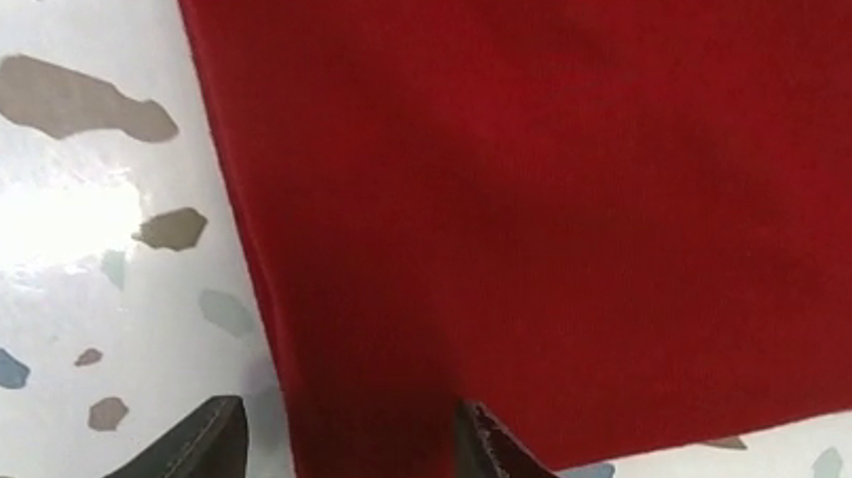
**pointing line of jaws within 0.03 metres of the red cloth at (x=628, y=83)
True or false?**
false

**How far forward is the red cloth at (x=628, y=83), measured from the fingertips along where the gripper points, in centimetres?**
~3.6 centimetres

